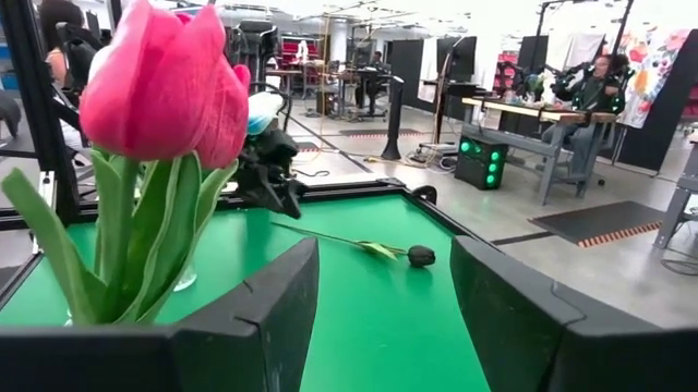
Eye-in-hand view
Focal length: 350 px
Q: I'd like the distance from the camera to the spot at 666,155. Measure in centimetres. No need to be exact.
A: 456
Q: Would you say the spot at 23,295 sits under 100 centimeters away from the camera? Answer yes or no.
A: yes
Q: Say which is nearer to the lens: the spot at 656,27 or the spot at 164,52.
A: spot at 164,52
